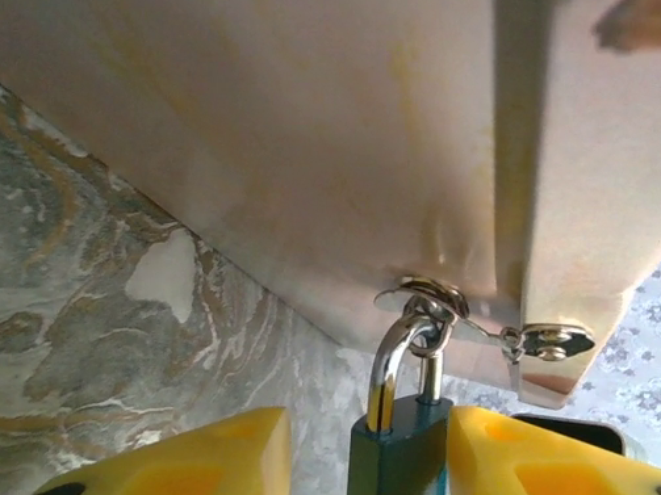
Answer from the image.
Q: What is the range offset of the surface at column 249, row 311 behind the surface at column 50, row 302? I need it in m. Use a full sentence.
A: Depth-wise, the surface at column 249, row 311 exceeds the surface at column 50, row 302 by 0.056 m.
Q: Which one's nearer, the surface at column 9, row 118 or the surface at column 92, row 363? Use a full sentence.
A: Looking at the surface at column 9, row 118 and the surface at column 92, row 363, what sits nearer the lens is the surface at column 9, row 118.
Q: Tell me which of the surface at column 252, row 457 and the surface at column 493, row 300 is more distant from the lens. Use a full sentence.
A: Seen from the camera, of the surface at column 252, row 457 and the surface at column 493, row 300 the further one is the surface at column 493, row 300.
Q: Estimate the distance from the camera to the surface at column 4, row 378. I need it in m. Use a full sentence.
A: The distance between the lens and the surface at column 4, row 378 is 0.082 m.
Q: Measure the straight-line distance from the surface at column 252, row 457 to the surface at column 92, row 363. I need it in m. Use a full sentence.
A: distance from the surface at column 252, row 457 to the surface at column 92, row 363 is roughly 0.043 m
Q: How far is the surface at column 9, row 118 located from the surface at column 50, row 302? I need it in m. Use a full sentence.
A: The estimated distance from the surface at column 50, row 302 to the surface at column 9, row 118 is 0.030 m.
